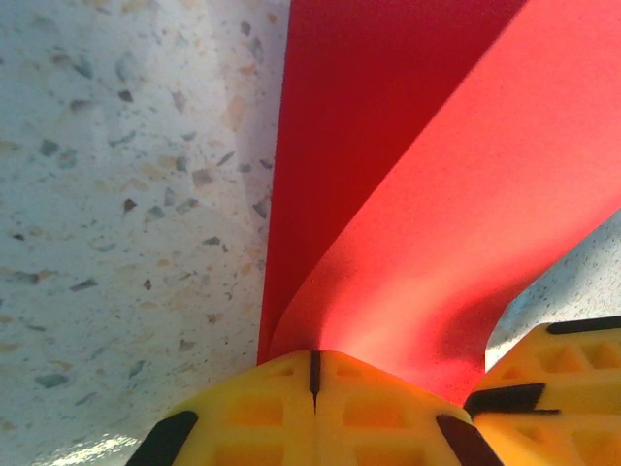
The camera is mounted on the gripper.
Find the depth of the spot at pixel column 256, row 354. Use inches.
About 3.3 inches

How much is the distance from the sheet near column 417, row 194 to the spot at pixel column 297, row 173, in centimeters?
About 3.4 centimeters

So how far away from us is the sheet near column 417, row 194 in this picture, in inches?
About 3.5 inches

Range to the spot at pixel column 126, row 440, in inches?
About 2.9 inches

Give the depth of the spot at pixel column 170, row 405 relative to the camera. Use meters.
About 0.076 meters

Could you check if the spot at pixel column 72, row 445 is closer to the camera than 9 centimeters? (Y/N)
Y

